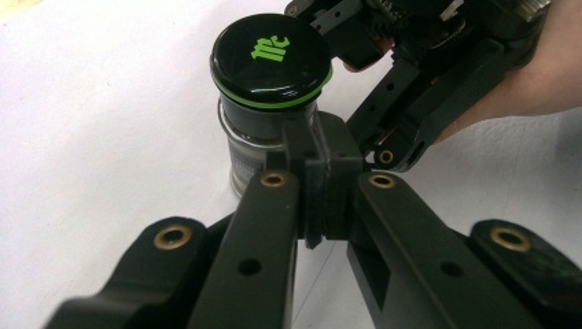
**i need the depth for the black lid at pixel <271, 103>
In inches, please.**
Approximately 3.8in.

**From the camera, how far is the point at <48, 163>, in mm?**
I'd estimate 185mm.

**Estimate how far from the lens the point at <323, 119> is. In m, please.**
0.108m.

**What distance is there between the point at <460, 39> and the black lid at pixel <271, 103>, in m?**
Close to 0.068m.

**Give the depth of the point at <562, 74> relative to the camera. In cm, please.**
11.5cm from the camera.

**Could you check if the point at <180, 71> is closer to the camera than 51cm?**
Yes

